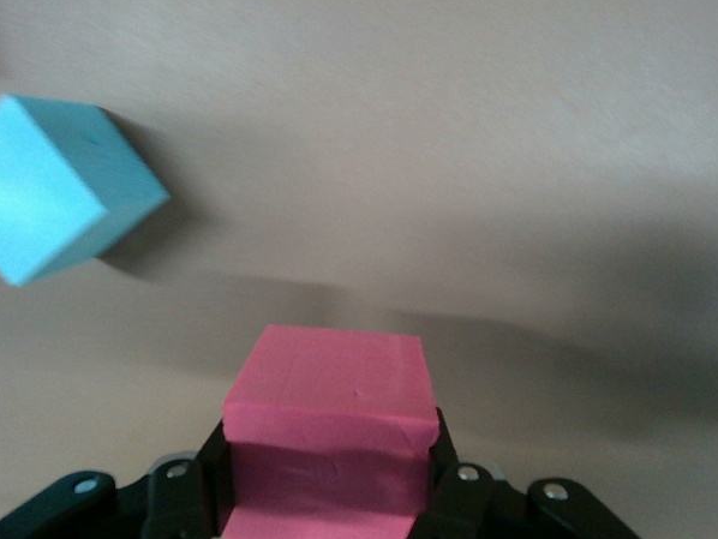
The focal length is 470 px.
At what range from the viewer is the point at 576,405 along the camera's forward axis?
269 mm

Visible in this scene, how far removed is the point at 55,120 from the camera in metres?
0.204

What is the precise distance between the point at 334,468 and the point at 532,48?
207mm

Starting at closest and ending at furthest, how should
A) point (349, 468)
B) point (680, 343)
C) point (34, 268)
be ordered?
point (349, 468) → point (34, 268) → point (680, 343)

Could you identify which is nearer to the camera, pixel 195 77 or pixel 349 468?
pixel 349 468

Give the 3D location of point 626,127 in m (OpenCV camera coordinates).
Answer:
(0.133, -0.070, 0.228)

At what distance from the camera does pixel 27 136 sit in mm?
188

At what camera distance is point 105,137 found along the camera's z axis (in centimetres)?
23.0

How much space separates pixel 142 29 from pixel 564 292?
10.11 inches

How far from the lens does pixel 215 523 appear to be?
4.81 inches

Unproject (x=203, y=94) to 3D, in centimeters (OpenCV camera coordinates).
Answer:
(-7.9, -8.9, 23.5)

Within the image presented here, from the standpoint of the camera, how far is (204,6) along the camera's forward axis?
0.224m

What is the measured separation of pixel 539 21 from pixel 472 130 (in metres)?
0.058

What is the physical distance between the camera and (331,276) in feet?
0.844

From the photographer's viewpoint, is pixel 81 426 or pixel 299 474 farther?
pixel 81 426

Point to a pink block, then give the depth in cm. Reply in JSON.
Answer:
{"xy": [330, 436], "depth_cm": 12.7}

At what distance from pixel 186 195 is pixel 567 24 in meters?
0.208

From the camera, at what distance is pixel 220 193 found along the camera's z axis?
0.816 ft
